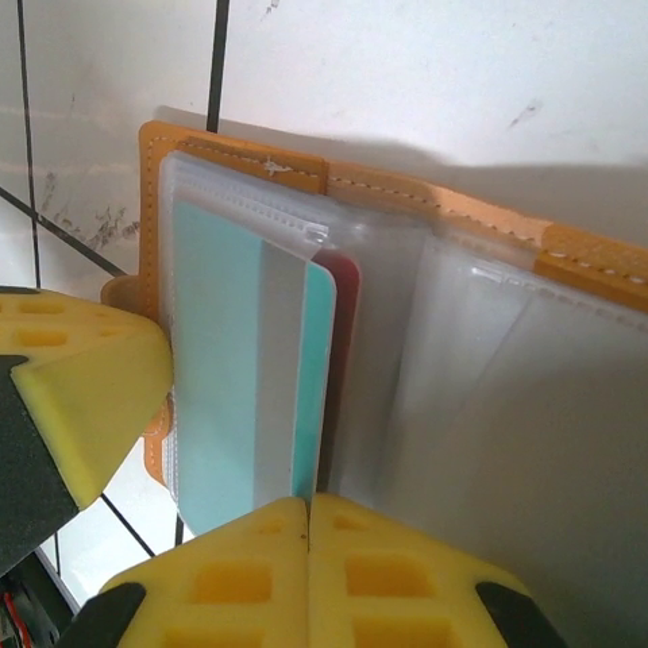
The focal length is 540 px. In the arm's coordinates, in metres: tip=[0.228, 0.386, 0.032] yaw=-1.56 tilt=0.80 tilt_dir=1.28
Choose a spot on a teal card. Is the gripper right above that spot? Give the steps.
Teal card: pixel (231, 366)
Where the gripper would land: (353, 498)
Offset right in the image ≈ -0.026 m
Offset up in the image ≈ 0.022 m
Image right, in the arm's axes = (cos(yaw), sin(yaw)) = (cos(-1.56), sin(-1.56)) = (0.011, -1.000)
Image up, in the arm's axes = (-sin(yaw), cos(yaw)) = (1.000, 0.011)
Move = offset right · image right + offset up · image up = -0.026 · (0.011, -1.000) + 0.022 · (1.000, 0.011) = (0.022, 0.026) m
Target = tip + move = (0.228, 0.386) + (0.022, 0.026) = (0.250, 0.412) m
Length of the move = √(0.022² + 0.026²) = 0.034 m
Lined up (within 0.02 m)? 0.034 ≥ 0.02, so no
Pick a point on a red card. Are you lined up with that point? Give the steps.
Red card: pixel (340, 277)
Where the gripper would land: (353, 498)
Offset right in the image ≈ 0.005 m, ignoring height (the point only appears left of the landing spot because of the viewpoint)
Offset up in the image ≈ 0.044 m
Image right, in the arm's axes = (cos(yaw), sin(yaw)) = (cos(-1.56), sin(-1.56)) = (0.011, -1.000)
Image up, in the arm's axes = (-sin(yaw), cos(yaw)) = (1.000, 0.011)
Move = offset right · image right + offset up · image up = 0.005 · (0.011, -1.000) + 0.044 · (1.000, 0.011) = (0.044, -0.005) m
Target = tip + move = (0.228, 0.386) + (0.044, -0.005) = (0.272, 0.381) m
Length of the move = √(0.044² + (-0.005)²) = 0.044 m
Lined up (within 0.02 m)? 0.044 ≥ 0.02, so no
